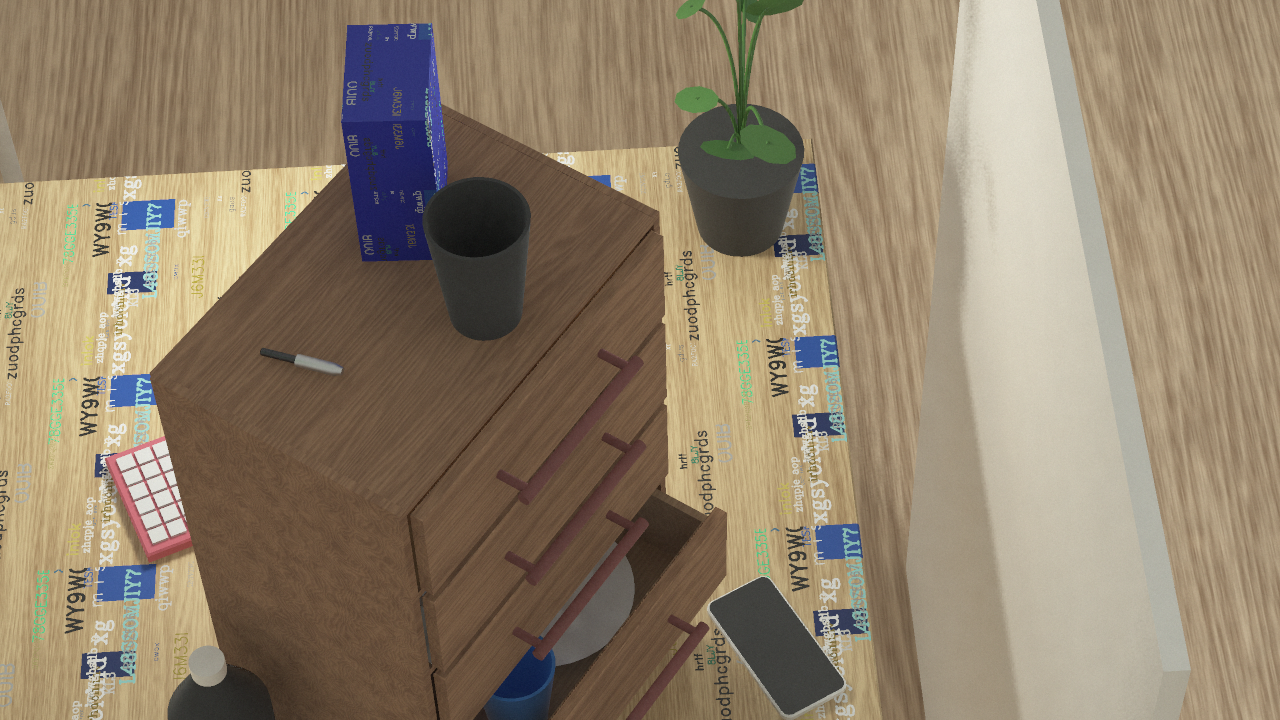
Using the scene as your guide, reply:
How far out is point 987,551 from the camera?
10.031ft

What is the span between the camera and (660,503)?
2644mm

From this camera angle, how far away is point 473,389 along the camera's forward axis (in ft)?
7.384

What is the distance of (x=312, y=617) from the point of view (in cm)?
241.0

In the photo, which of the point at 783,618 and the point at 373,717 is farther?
the point at 783,618

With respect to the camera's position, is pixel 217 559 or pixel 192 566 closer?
pixel 217 559

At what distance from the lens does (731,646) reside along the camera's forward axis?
2783 millimetres

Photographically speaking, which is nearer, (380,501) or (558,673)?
(380,501)

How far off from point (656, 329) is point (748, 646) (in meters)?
0.458

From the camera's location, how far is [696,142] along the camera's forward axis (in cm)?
301.6

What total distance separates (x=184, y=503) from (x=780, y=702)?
2.104 feet

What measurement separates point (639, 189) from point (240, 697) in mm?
887

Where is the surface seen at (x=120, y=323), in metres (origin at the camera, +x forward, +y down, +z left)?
(3.037, -0.038, 0.537)

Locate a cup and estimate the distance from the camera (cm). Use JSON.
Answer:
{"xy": [480, 254], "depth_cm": 228.5}

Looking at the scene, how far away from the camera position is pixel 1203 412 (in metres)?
4.027

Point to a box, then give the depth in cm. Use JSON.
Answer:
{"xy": [392, 136], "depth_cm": 221.0}

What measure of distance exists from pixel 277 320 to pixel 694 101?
742mm

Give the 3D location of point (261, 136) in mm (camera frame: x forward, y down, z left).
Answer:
(4365, -332, 563)

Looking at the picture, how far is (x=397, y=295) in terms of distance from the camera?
7.571ft
